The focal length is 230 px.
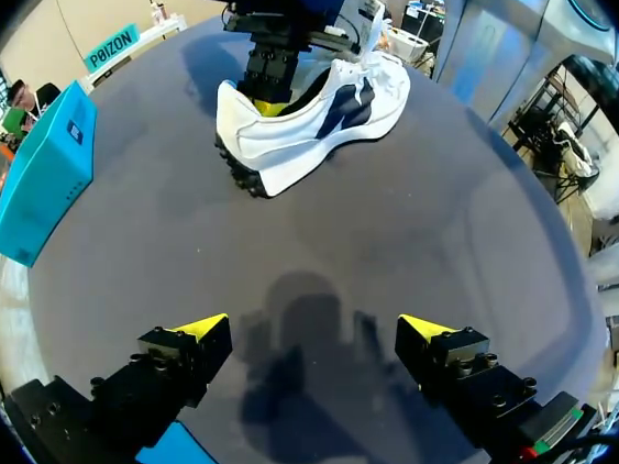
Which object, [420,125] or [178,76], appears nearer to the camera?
[420,125]

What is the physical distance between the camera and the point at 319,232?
9.18 inches

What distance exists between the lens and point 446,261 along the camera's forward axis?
21.8cm

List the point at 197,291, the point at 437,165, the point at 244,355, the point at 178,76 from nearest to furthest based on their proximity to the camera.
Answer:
1. the point at 244,355
2. the point at 197,291
3. the point at 437,165
4. the point at 178,76

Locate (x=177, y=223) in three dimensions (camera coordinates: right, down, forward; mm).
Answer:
(-154, -9, 240)

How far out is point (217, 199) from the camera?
25.0 cm

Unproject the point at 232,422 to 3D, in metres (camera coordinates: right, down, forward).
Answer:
(-0.077, 0.188, 0.162)

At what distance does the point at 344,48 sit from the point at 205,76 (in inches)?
14.74

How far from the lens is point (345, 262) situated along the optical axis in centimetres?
22.1

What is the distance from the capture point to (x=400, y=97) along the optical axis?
0.829 feet

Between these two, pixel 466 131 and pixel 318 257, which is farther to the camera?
pixel 466 131

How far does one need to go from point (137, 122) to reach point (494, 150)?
2.119ft

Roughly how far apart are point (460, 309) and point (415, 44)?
227.7 centimetres

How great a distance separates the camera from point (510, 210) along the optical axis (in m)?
0.239

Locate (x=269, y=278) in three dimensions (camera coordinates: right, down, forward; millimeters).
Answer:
(-38, 45, 217)

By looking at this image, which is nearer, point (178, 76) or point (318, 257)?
point (318, 257)

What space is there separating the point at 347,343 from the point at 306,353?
0.128ft

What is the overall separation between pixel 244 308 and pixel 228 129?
0.163 m

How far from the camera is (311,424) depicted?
163 millimetres

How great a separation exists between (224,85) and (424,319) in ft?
0.913

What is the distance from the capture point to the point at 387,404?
0.168m

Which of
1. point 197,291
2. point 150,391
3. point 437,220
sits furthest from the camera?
point 437,220

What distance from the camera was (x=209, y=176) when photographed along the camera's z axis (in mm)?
263
